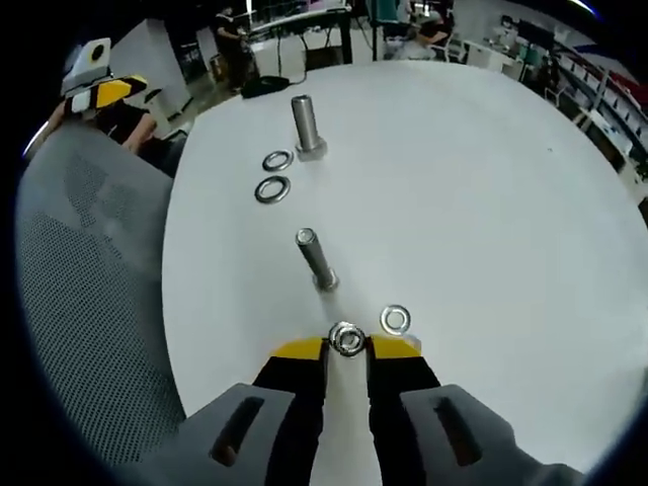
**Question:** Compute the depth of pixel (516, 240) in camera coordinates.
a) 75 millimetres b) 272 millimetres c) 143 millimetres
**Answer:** c

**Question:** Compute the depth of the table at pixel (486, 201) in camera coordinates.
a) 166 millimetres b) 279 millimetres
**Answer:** a

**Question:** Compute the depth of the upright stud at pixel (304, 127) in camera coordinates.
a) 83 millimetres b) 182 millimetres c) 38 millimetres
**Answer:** b

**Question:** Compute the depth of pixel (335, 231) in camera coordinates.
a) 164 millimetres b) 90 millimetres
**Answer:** a

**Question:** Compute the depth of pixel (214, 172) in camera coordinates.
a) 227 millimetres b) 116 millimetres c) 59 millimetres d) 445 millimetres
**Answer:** a

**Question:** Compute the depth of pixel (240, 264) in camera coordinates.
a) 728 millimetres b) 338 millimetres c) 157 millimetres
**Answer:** c

